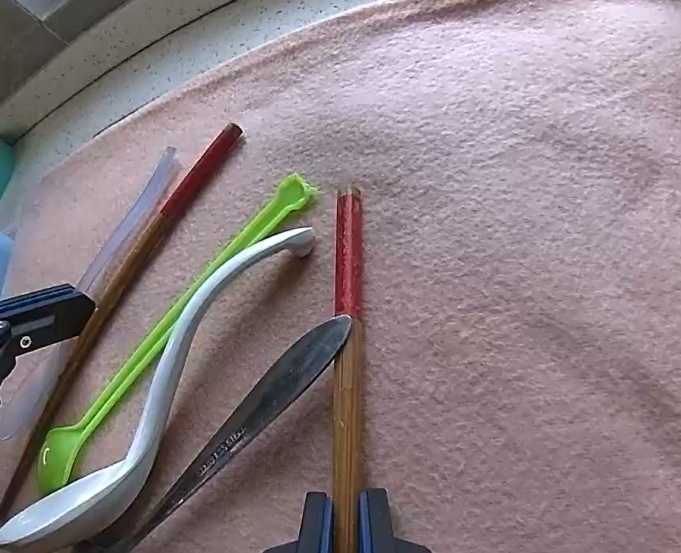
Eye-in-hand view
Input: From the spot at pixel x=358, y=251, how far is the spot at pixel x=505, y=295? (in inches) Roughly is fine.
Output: 2
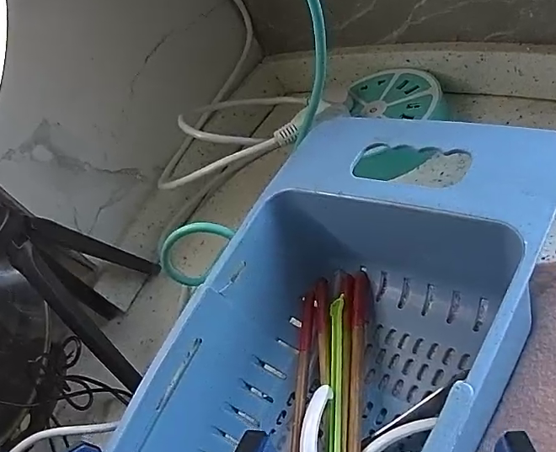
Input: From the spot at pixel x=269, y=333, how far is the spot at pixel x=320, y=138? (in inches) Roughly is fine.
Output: 5
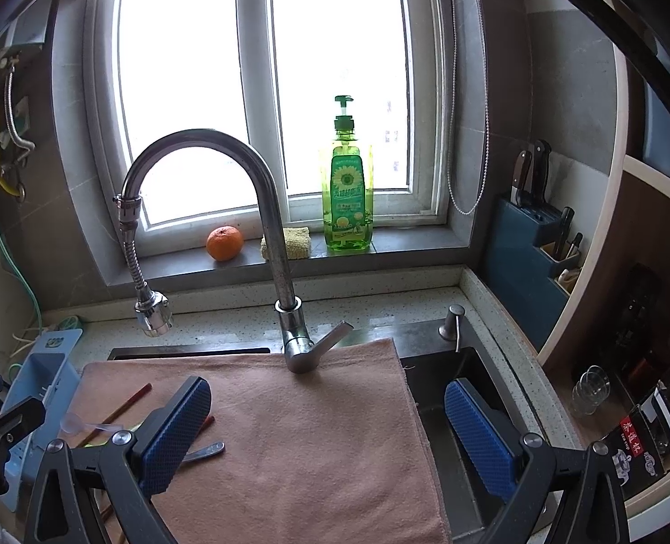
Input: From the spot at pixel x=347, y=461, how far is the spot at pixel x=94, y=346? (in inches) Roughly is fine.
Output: 23
